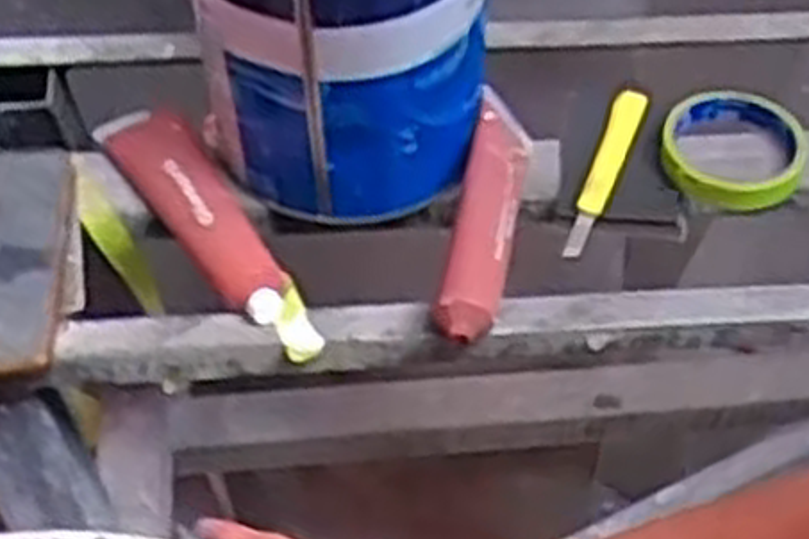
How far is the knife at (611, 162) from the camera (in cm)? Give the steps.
Opposite edges: (637, 89), (567, 258)
Physical span across the view ≈ 11.0 cm
Apparent span = √((637 - 567)² + (258 - 89)²) = 183 px
Focal length ≈ 1370 px
Distance from the camera = focal length × physical span / apparent span = 1370 × 11.0 / 183 = 82.3 cm
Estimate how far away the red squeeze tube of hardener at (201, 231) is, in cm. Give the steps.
Opposite edges: (126, 114), (321, 353)
Physical span across the view ≈ 17.5 cm
Apparent span = √((321 - 126)² + (353 - 114)²) = 308 px
Distance from the camera = focal length × physical span / apparent span = 1370 × 17.5 / 308 = 77.8 cm
